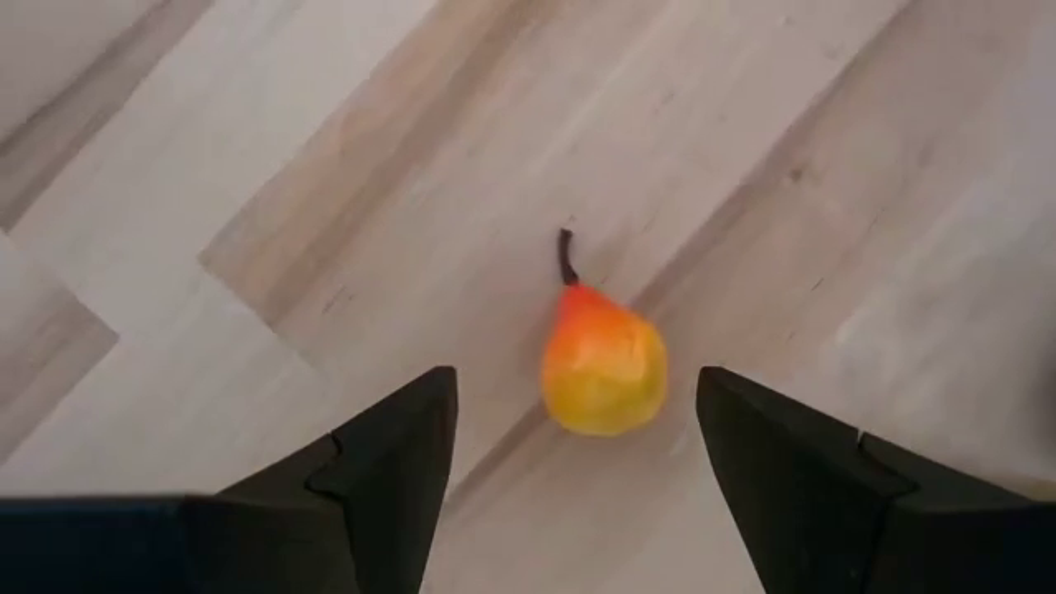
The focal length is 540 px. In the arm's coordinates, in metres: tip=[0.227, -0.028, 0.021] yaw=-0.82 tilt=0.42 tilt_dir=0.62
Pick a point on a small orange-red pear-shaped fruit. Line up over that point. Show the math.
Small orange-red pear-shaped fruit: at (606, 353)
Where the gripper would land: (577, 392)
Error right in the image: about 0.006 m
Error up in the image: about 0.008 m
Image right, in the arm's axes = (cos(yaw), sin(yaw)) = (cos(-0.82), sin(-0.82)) = (0.682, -0.731)
Image up, in the arm's axes = (-sin(yaw), cos(yaw)) = (0.731, 0.682)
Move = error right * image right + error up * image up = 0.006 * (0.682, -0.731) + 0.008 * (0.731, 0.682) = (0.010, 0.001) m
Target = tip + move = (0.227, -0.028) + (0.010, 0.001) = (0.237, -0.027) m
Length of the move = sqrt(0.010^2 + 0.001^2) = 0.010 m
Lined up to begin with (within 0.02 m)? 0.010 < 0.02, so yes
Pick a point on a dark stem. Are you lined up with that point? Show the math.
Dark stem: at (570, 278)
Where the gripper would land: (577, 392)
Error right in the image: about 0.002 m
Error up in the image: about 0.027 m
Image right, in the arm's axes = (cos(yaw), sin(yaw)) = (cos(-0.82), sin(-0.82)) = (0.682, -0.731)
Image up, in the arm's axes = (-sin(yaw), cos(yaw)) = (0.731, 0.682)
Move = error right * image right + error up * image up = 0.002 * (0.682, -0.731) + 0.027 * (0.731, 0.682) = (0.021, 0.017) m
Target = tip + move = (0.227, -0.028) + (0.021, 0.017) = (0.248, -0.011) m
Length of the move = sqrt(0.021^2 + 0.017^2) = 0.027 m
Lined up (within 0.02 m)? 0.027 >= 0.02, so no
